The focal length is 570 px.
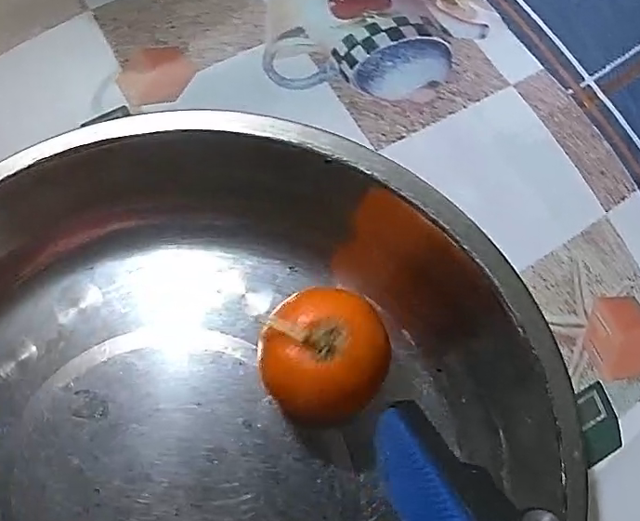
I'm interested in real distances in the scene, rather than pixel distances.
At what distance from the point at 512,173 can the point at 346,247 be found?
0.238 ft

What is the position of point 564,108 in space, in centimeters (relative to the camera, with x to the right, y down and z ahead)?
(10.2, -5.9, 21.1)

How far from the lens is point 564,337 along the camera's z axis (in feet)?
0.596

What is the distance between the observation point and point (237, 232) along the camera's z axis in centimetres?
18.6

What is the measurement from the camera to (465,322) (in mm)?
167

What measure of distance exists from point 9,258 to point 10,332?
0.088 ft

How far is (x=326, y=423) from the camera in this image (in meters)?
0.153

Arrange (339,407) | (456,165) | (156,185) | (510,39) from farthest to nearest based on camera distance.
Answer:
(510,39)
(456,165)
(156,185)
(339,407)

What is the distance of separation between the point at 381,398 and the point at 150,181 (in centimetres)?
10.1

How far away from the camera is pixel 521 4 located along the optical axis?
0.761 feet

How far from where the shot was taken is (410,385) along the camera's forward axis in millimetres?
175

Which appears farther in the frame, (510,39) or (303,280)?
(510,39)

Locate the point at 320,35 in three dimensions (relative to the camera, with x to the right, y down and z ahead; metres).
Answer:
(0.003, -0.090, 0.218)

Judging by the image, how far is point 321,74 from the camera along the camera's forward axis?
0.700ft

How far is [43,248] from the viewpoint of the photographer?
176 mm

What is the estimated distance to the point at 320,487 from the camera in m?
0.165

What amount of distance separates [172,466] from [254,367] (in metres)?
0.041

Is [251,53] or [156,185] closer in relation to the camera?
[156,185]

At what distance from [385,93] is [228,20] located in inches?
2.85

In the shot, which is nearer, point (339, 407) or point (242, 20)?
point (339, 407)

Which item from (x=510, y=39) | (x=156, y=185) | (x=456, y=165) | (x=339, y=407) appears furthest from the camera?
(x=510, y=39)

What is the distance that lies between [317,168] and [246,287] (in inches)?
1.80

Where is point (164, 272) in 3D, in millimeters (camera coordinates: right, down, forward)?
(-52, 4, 185)
